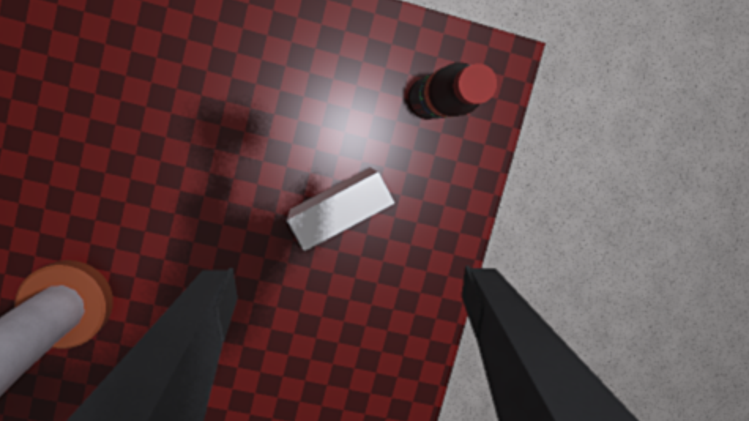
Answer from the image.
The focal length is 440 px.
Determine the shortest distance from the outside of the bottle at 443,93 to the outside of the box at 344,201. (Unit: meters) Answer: 0.075
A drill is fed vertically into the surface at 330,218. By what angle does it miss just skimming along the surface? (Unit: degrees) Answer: 90
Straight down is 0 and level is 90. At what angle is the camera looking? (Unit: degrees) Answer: 13
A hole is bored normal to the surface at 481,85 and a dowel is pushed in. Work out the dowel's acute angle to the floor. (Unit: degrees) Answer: 90
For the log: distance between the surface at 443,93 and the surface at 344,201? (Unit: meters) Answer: 0.138
